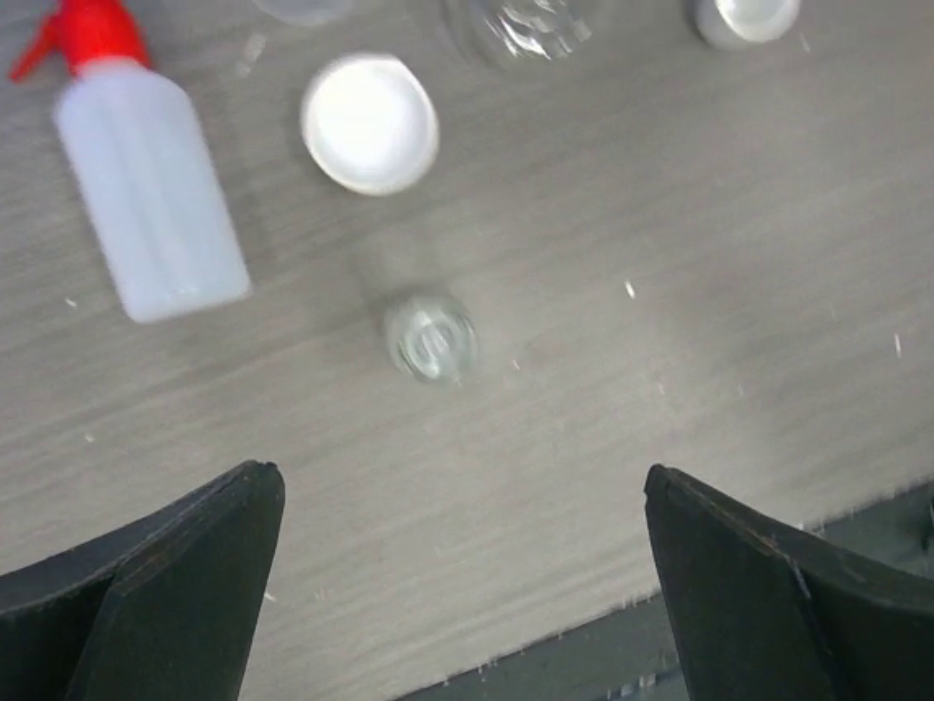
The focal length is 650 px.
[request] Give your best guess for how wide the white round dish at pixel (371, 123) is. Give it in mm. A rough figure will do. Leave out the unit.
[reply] 66
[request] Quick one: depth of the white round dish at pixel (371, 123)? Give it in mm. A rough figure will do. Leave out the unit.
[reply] 326
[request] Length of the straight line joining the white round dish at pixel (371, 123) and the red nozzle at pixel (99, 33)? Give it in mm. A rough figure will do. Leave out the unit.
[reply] 123
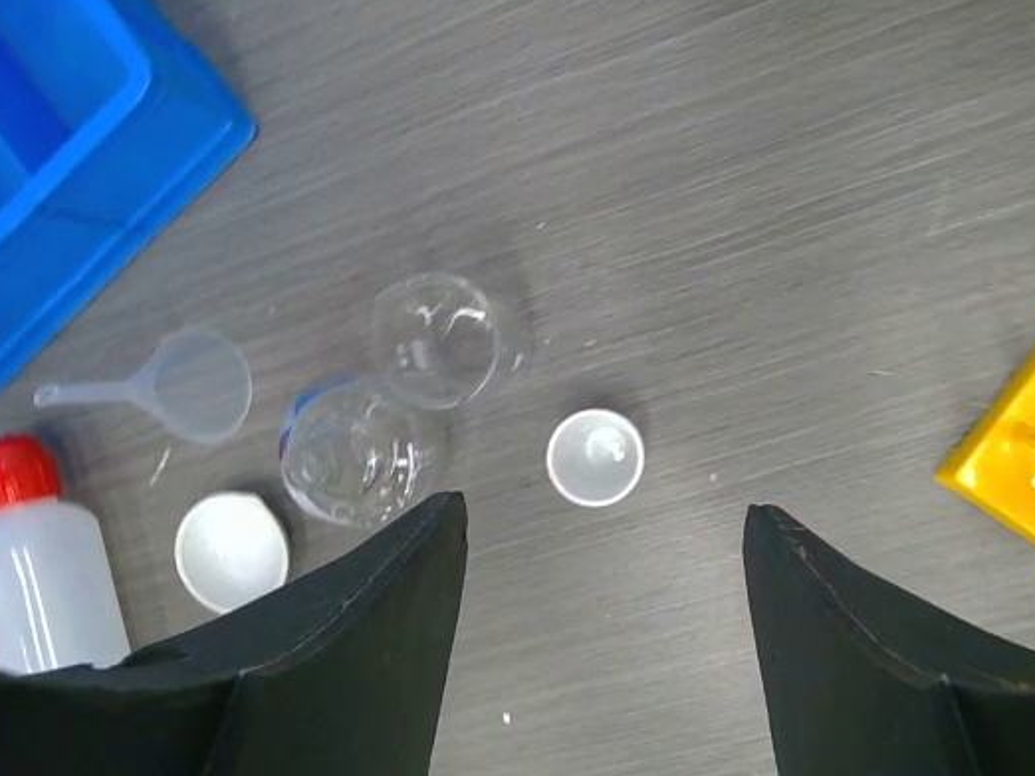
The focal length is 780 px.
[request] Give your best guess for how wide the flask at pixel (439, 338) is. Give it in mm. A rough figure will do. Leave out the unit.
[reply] 77
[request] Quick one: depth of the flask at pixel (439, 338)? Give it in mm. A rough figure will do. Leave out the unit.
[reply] 400
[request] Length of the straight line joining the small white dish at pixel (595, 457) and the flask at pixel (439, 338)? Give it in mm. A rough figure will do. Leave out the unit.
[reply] 103
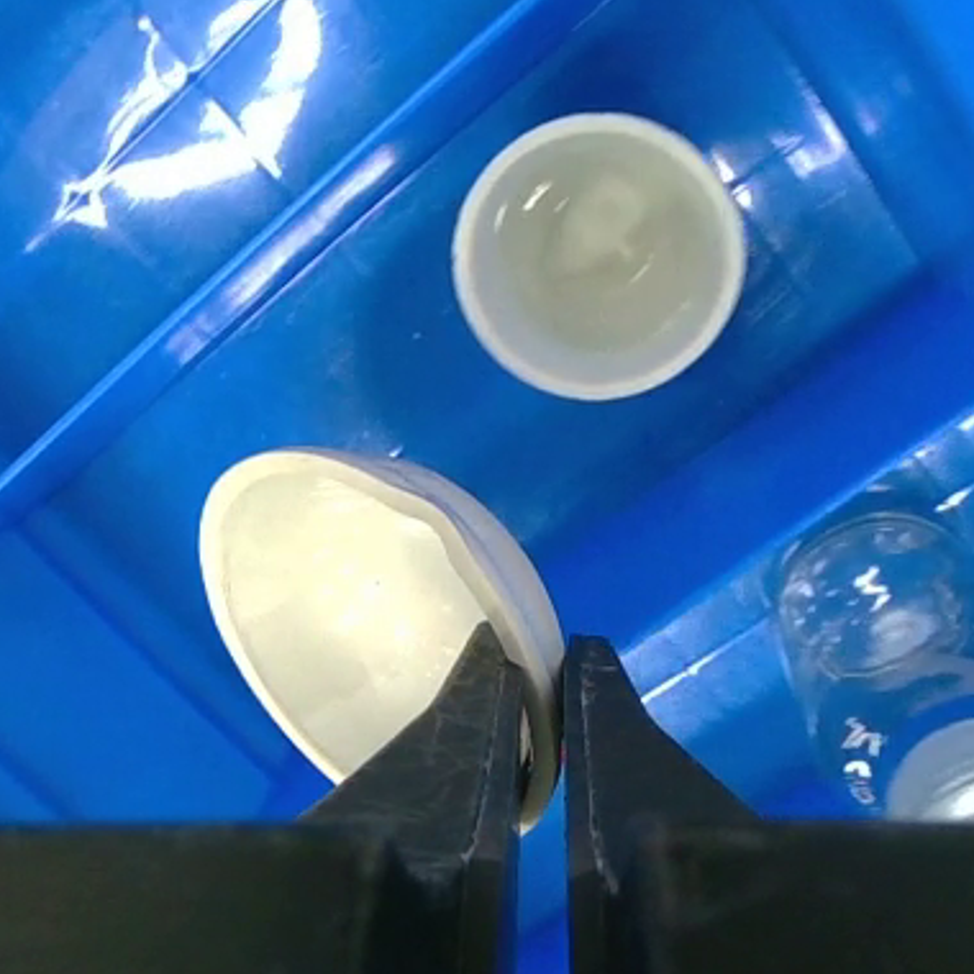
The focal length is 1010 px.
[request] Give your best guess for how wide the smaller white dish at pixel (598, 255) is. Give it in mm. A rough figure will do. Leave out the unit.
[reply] 45
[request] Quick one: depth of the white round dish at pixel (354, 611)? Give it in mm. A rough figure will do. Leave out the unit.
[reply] 146
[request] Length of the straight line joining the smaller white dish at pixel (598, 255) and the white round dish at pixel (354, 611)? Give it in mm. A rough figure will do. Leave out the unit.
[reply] 69
